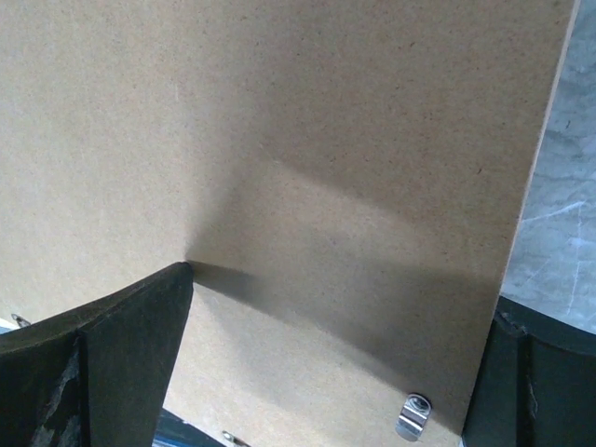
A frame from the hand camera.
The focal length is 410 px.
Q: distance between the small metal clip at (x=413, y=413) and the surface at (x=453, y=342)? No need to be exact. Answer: Around 3 cm
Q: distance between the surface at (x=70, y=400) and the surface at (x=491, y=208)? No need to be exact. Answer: Around 10 cm
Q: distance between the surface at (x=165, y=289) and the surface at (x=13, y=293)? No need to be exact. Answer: Around 22 cm
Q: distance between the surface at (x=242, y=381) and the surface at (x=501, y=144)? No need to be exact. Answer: Around 14 cm
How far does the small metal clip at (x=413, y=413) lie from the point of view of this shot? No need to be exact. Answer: Around 12 cm
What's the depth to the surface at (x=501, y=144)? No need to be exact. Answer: Around 8 cm
